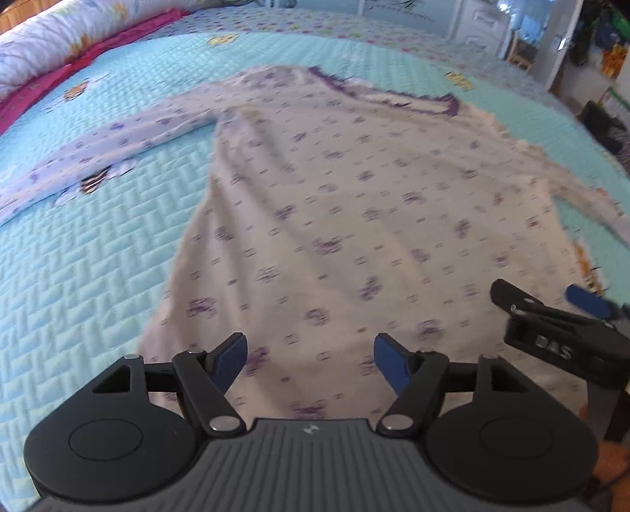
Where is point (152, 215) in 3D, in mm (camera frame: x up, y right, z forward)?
(42, -131, 218)

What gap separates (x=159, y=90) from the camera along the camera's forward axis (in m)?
0.358

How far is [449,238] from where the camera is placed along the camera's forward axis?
217 millimetres

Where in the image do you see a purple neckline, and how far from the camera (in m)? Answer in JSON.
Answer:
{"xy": [377, 94], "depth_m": 0.364}

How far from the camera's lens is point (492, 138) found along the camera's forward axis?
1.114 ft

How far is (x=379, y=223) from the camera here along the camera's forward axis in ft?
0.719

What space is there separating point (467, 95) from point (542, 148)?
0.190 m

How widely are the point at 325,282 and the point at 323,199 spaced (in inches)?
2.92

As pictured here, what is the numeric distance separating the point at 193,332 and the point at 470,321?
0.181 metres

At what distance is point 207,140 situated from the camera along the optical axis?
0.280 meters

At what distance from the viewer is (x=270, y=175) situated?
24.1cm

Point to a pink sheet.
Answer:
(91, 51)

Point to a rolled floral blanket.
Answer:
(59, 35)

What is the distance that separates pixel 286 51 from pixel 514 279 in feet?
1.829

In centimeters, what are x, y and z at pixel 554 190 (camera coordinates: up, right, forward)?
(10.6, 34.4, 29.1)

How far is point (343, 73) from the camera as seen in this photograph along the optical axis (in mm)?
419

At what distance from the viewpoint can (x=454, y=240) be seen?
216mm

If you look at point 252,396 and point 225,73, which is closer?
point 252,396

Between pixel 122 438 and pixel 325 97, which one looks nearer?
pixel 122 438

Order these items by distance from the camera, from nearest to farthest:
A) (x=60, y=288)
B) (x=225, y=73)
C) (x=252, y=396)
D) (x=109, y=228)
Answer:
(x=252, y=396) < (x=60, y=288) < (x=109, y=228) < (x=225, y=73)

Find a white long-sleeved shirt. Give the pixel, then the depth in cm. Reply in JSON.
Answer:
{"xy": [354, 205], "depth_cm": 22.7}

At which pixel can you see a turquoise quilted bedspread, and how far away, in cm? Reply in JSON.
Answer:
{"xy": [98, 256], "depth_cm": 19.1}
